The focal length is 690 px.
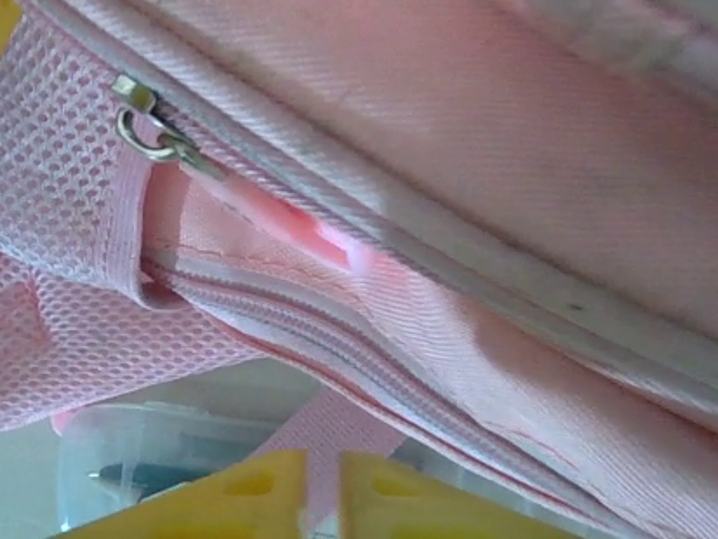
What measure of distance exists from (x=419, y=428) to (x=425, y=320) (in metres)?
0.038

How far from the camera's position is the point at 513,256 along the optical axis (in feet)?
0.280

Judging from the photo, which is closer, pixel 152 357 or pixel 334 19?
pixel 334 19

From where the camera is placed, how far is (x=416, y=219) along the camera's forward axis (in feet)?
0.279

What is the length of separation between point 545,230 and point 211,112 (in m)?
0.045

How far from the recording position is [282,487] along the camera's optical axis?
3.14 inches

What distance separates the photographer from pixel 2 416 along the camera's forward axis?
18.8 centimetres

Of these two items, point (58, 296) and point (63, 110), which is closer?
point (63, 110)

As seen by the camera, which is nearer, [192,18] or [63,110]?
[192,18]

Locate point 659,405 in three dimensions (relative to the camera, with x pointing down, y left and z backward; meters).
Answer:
(0.017, -0.038, -0.090)

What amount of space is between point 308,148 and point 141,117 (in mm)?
35

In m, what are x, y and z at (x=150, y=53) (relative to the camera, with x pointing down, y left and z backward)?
(-0.029, 0.028, -0.088)

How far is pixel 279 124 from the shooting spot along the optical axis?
0.086 m

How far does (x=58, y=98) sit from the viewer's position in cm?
11.2

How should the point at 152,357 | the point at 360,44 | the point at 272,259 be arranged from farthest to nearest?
the point at 152,357
the point at 272,259
the point at 360,44

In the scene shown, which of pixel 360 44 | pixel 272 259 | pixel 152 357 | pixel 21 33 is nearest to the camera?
pixel 360 44

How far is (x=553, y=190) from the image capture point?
0.270 feet

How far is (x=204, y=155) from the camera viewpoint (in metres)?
0.108

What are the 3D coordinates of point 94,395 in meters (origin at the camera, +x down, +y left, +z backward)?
(0.035, 0.073, -0.185)

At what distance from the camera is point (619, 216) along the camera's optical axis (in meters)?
0.082

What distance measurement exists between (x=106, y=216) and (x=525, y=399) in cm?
8.1

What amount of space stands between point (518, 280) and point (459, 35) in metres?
0.030

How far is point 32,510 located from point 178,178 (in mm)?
143
